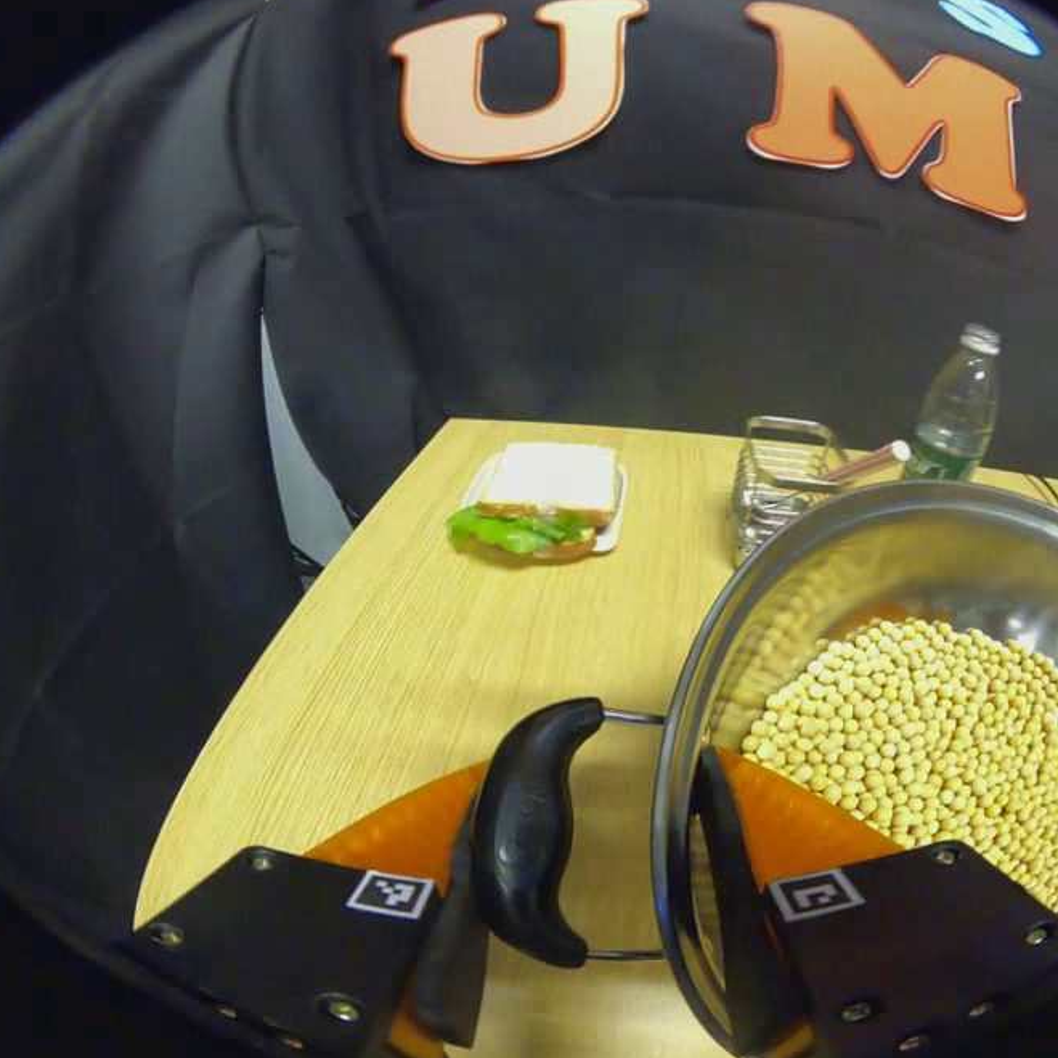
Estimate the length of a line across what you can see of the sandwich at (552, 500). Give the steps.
Actual span ≈ 10.0 cm
Edges: (477, 500), (617, 500)
Apparent span = 617 − 477 = 140 px
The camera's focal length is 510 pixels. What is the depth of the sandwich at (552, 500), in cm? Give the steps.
Depth = focal length × actual span ÷ apparent span = 510 × 10.0 ÷ 140 = 36.4 cm
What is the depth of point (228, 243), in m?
0.416
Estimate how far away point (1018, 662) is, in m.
0.182
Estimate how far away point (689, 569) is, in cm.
37.3
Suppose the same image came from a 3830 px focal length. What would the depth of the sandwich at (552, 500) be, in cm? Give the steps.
Depth = focal length × actual span ÷ apparent span = 3830 × 10.0 ÷ 140 = 273.6 cm
